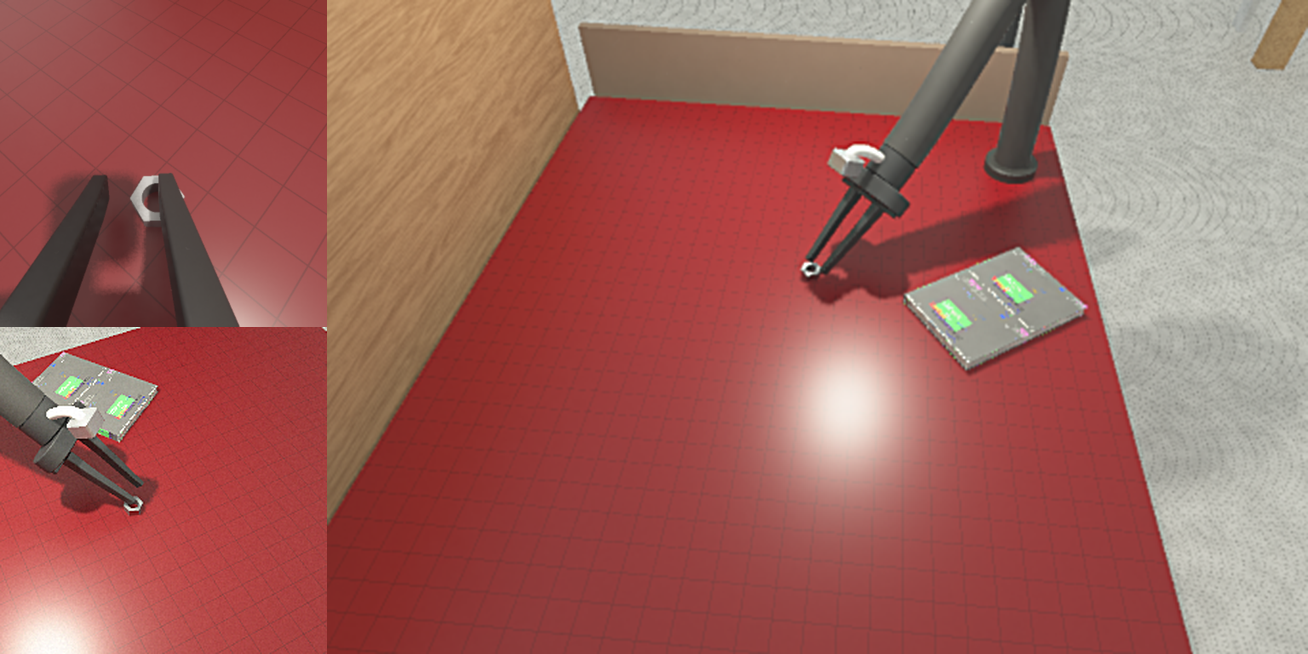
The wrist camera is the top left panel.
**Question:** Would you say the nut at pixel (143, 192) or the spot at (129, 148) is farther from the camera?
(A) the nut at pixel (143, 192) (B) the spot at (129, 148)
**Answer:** (B) the spot at (129, 148)

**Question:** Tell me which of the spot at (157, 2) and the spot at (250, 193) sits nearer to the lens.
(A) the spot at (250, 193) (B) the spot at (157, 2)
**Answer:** (A) the spot at (250, 193)

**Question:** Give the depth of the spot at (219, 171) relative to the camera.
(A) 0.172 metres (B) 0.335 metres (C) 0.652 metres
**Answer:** (A) 0.172 metres

